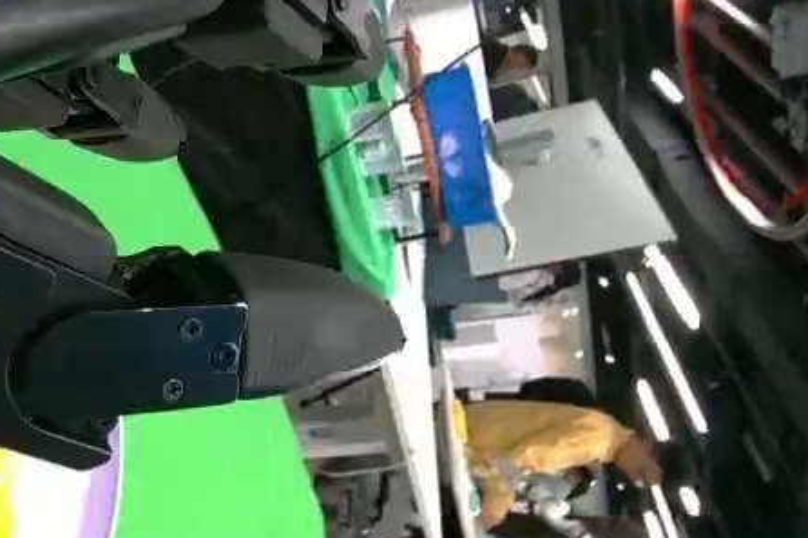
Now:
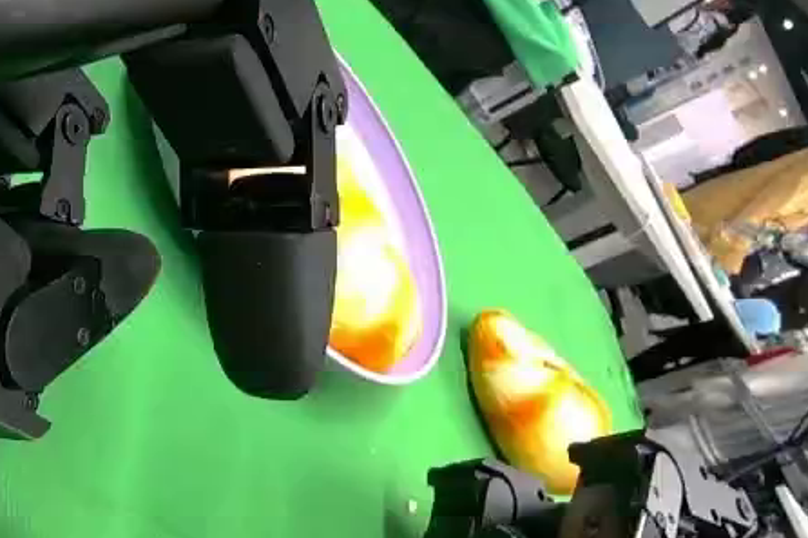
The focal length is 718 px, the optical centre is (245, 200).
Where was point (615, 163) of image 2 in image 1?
[398, 398]
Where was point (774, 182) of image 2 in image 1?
[538, 435]
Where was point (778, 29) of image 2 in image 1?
[595, 286]
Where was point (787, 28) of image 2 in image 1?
[602, 285]
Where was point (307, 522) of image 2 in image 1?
out of view
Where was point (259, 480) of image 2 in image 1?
out of view
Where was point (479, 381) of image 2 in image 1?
out of view
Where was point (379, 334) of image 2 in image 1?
out of view
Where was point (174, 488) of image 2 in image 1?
out of view
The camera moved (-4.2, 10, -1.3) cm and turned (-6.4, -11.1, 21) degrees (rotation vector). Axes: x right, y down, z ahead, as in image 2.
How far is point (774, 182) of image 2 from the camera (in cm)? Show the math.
Match in image 1: (538, 435)
Lens distortion: too large to triangulate
Depth ≈ 239.7 cm
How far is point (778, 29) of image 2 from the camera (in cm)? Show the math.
Match in image 1: (595, 286)
Lens distortion: too large to triangulate
Depth ≈ 475.3 cm
